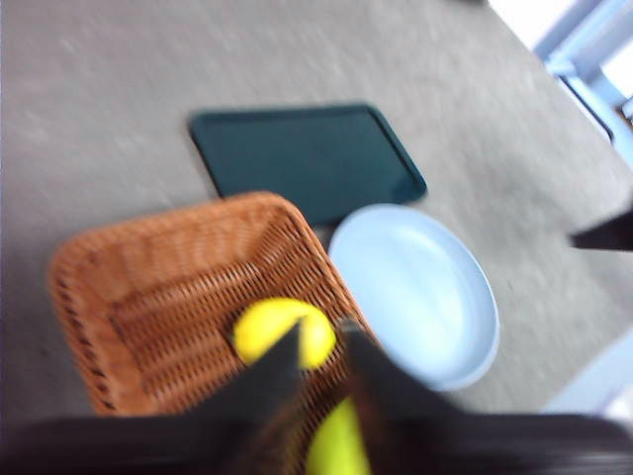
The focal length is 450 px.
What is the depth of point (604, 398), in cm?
52.2
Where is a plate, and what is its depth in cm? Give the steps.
Pixel: (420, 289)
Edge pixels: (372, 205), (474, 381)
Span in the image = √((474 - 372)² + (381 - 205)²) = 203 px
Actual span ≈ 20.8 cm
Distance = focal length × actual span / span in the image = 450 × 20.8 / 203 = 46.1 cm
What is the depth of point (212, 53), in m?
0.552
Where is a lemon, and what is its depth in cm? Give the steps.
Pixel: (267, 321)
Edge pixels: (233, 328), (334, 336)
Span in the image = √((334 - 233)² + (336 - 328)²) = 101 px
Actual span ≈ 7.7 cm
Distance = focal length × actual span / span in the image = 450 × 7.7 / 101 = 34.3 cm
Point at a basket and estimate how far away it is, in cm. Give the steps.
Pixel: (150, 292)
Edge pixels: (70, 346), (321, 246)
Span in the image = √((321 - 70)² + (346 - 246)²) = 270 px
Actual span ≈ 19.6 cm
Distance = focal length × actual span / span in the image = 450 × 19.6 / 270 = 32.7 cm
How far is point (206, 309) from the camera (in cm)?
37.3
